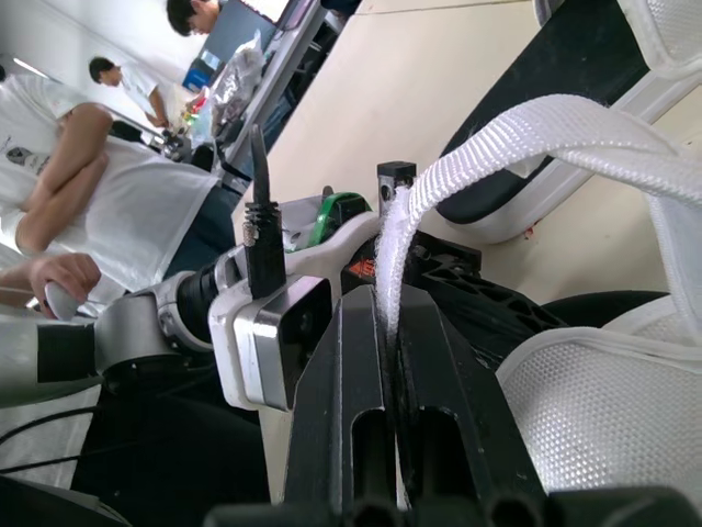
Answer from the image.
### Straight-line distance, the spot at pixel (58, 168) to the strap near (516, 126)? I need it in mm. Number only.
1160

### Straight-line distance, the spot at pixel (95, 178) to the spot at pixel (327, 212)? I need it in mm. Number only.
1008

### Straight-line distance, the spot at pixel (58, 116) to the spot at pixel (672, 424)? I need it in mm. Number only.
1213

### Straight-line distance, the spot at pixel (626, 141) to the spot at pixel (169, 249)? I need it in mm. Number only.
1087

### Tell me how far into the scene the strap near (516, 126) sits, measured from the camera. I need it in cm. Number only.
7.4

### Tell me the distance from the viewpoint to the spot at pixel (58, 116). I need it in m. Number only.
0.972

